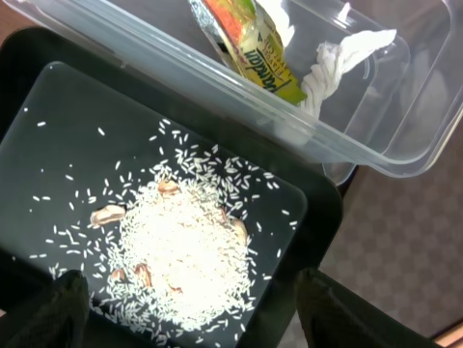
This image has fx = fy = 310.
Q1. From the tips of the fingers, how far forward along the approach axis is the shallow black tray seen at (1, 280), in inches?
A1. 4.3 in

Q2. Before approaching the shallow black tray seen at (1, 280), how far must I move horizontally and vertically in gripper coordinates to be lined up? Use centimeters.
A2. left: 14.6 cm / down: 10.8 cm

